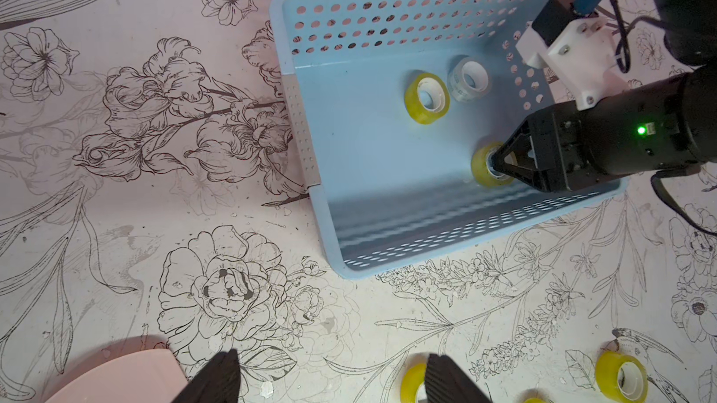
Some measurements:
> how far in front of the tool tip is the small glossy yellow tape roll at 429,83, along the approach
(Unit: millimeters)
~277 mm
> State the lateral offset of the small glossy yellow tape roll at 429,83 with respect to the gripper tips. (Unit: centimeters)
10.2 cm to the right
